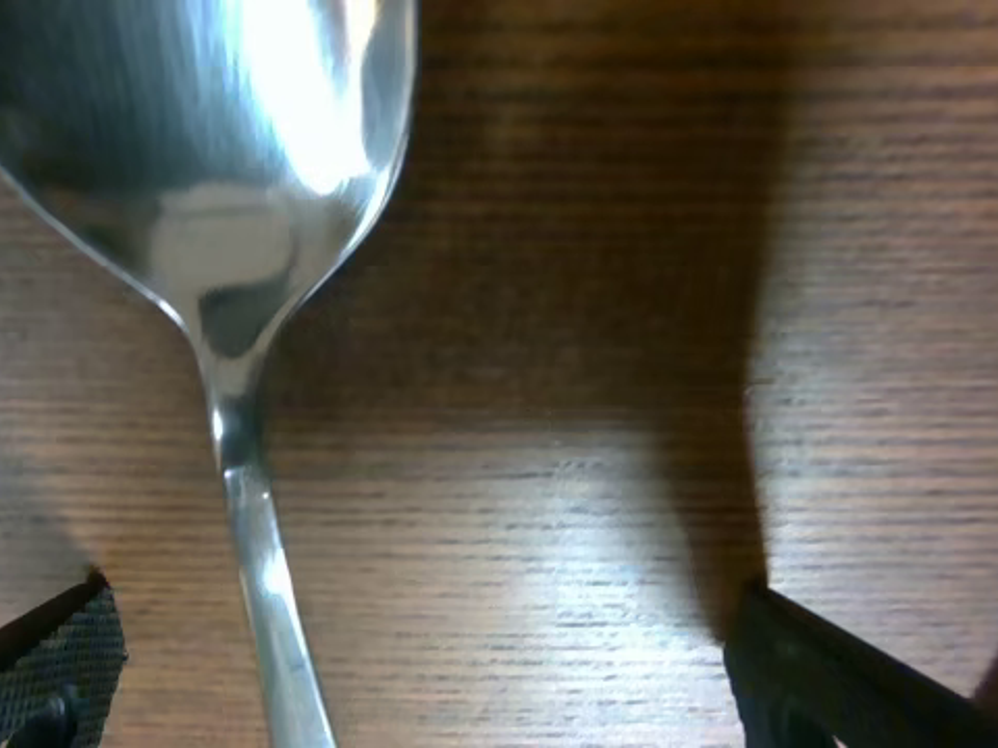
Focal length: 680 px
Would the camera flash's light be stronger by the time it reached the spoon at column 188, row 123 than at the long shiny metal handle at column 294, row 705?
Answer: yes
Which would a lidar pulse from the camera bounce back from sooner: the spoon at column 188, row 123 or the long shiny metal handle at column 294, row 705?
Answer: the spoon
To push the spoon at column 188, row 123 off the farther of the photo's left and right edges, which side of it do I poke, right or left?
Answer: left
